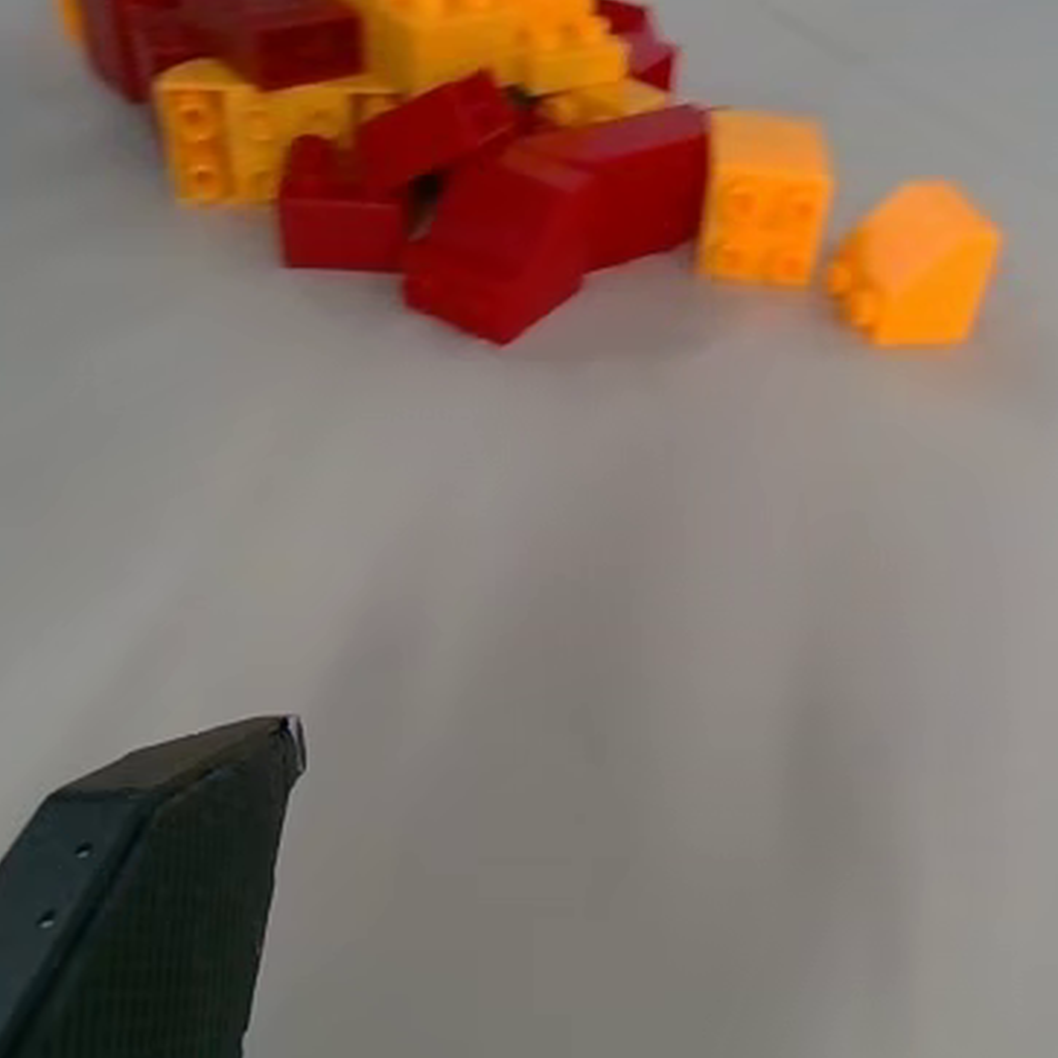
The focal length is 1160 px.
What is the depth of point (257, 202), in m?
0.297
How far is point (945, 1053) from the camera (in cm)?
16.6
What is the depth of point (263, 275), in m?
0.281
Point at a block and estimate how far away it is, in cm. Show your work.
Position in the image: (907, 278)
Opposite edges: (863, 331), (980, 214)
Apparent size = √((980 - 863)² + (331 - 214)²) = 165 px
Physical size ≈ 3.8 cm
Depth = focal length × physical size / apparent size = 1160 × 3.8 / 165 = 26.7 cm
